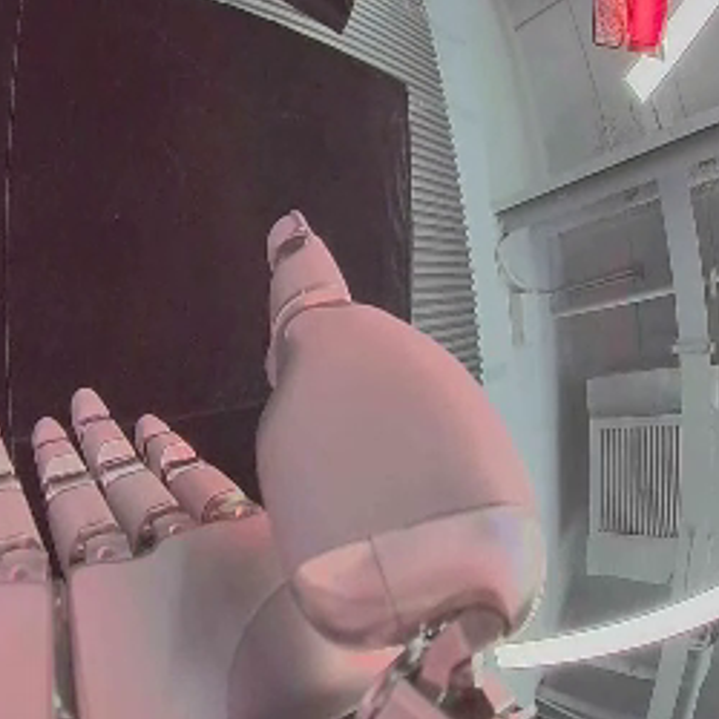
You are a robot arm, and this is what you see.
Please tell me the depth of point (545, 214) as seen from the camera. Answer in mm. Number only.
Answer:
1930
closest to cam between point (1, 245) and point (565, 199)?
Answer:
point (1, 245)
For this image, is the camera closer to point (320, 188) or not, when compared with point (10, 197)? Return a boolean.
Answer:
false
Estimate the distance that separates point (1, 245) and point (10, 197). Answer in mm. Number only.
Answer:
79
From the camera, how far is point (263, 150) in mm? Number only.
Answer:
869
Depth to point (202, 352), please. Answer in mm. Number only.
Answer:
780
